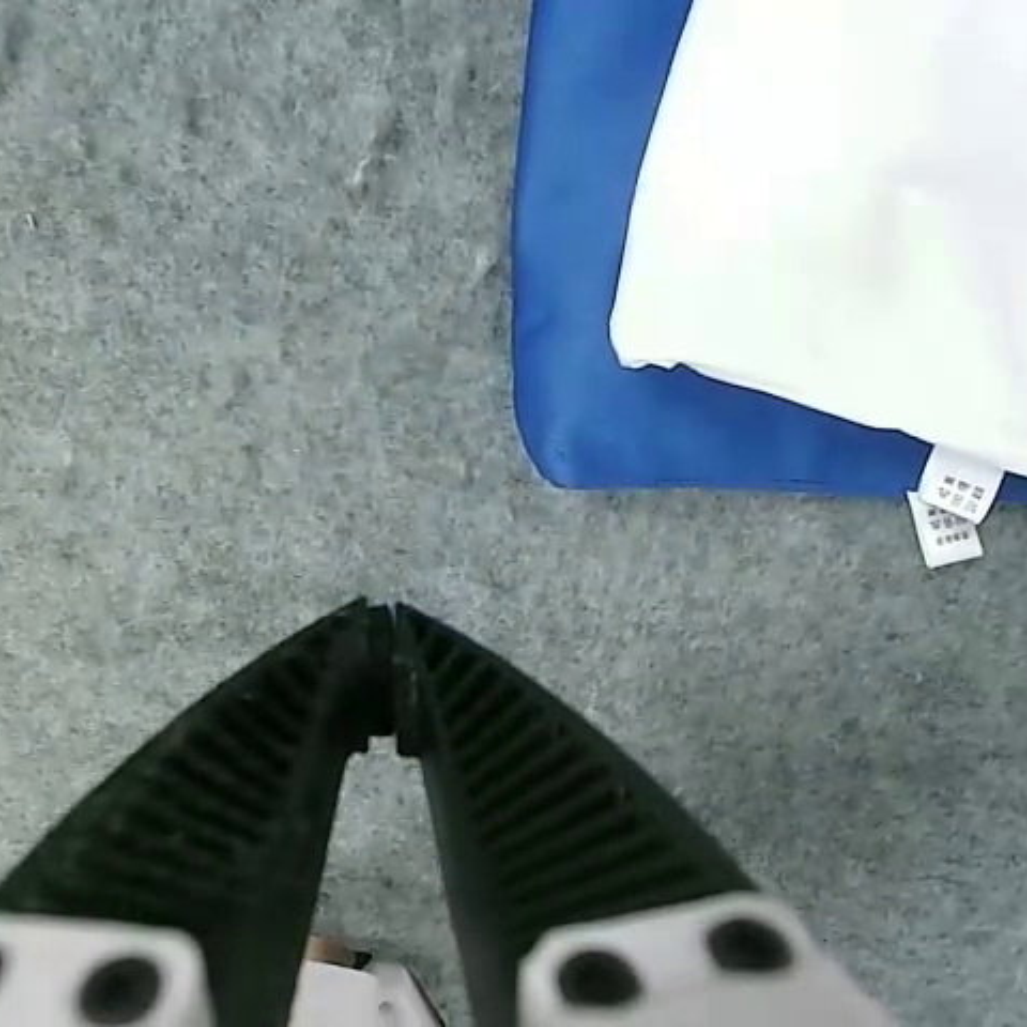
will need to grip the white tag located at [961, 482], how wide is it
(Unit: millimeters)
Answer:
15 mm
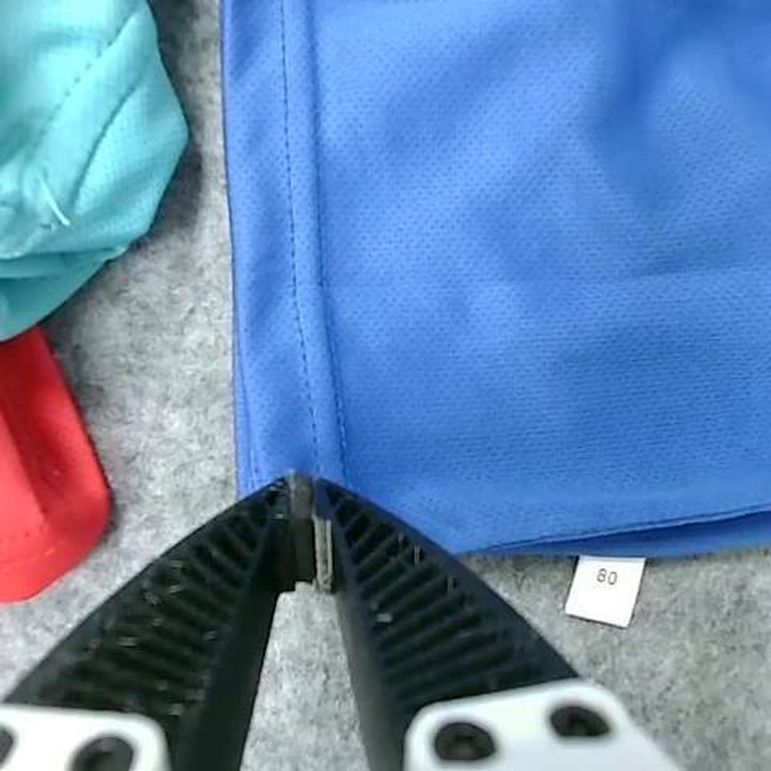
will need to grip the small white tag located at [604, 590], how wide is it
(Unit: millimeters)
Answer:
13 mm
